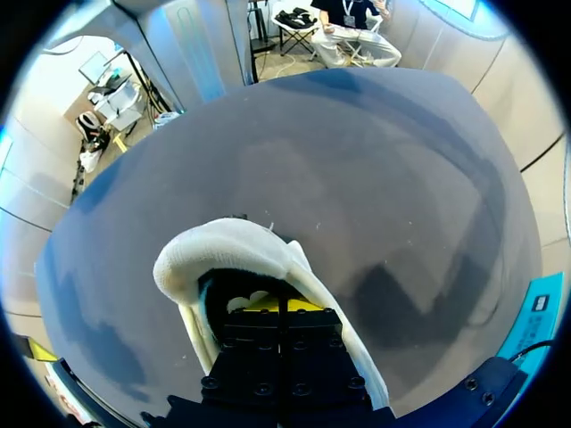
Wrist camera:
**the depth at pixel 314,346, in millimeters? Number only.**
67

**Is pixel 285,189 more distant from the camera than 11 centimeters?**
Yes.

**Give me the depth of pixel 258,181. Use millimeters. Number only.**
190

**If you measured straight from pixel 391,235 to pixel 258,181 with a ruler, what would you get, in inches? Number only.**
5.8

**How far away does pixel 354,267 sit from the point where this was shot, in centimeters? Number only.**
16.3

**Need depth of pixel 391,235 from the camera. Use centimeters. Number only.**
17.0

